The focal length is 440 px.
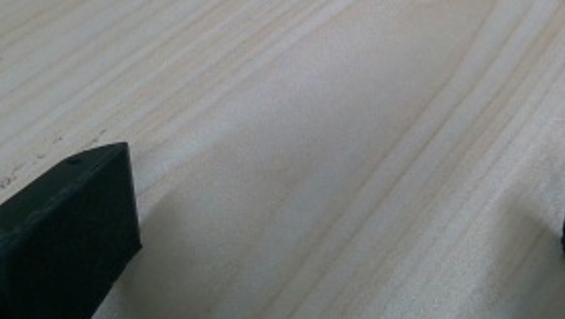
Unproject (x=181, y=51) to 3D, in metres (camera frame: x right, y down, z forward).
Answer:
(-0.028, -0.030, 0.122)

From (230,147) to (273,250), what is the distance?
2.8 centimetres

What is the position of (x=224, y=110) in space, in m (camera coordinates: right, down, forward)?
(-0.015, -0.013, 0.114)

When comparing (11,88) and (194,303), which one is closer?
(194,303)

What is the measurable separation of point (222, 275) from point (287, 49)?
0.061 metres

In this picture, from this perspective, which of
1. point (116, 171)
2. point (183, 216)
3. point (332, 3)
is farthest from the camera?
point (332, 3)

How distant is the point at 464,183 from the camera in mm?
103

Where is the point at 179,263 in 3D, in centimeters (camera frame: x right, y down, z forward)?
(-2.2, 2.3, 10.0)

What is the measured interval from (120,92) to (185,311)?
0.059 m

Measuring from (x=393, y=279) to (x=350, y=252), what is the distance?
0.011 meters

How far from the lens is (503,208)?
0.100m

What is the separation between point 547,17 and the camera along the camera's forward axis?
4.72 inches

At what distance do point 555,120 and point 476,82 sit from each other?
0.022 metres

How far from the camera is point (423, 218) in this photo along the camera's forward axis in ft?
0.329

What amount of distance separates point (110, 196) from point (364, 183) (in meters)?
0.055

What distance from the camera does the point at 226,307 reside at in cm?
9.6

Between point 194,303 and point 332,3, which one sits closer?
point 194,303

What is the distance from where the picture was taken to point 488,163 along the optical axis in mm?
104

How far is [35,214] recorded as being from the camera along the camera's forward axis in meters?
0.065

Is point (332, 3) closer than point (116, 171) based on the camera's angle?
No

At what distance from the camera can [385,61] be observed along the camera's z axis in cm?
11.7

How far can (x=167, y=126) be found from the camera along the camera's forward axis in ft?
0.373

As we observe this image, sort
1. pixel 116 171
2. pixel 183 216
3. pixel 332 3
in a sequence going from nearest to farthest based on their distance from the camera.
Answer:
1. pixel 116 171
2. pixel 183 216
3. pixel 332 3
